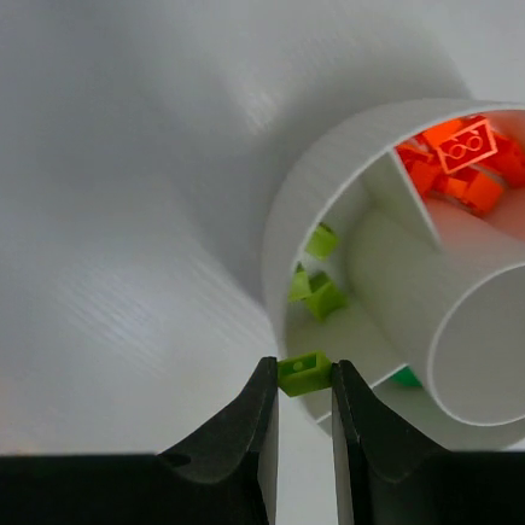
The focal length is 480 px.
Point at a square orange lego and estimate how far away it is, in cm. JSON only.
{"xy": [473, 144], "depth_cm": 21.7}
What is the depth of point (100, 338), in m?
0.246
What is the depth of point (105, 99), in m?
0.202
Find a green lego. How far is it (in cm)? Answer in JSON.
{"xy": [302, 374], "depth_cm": 13.4}
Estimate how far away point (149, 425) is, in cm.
27.4
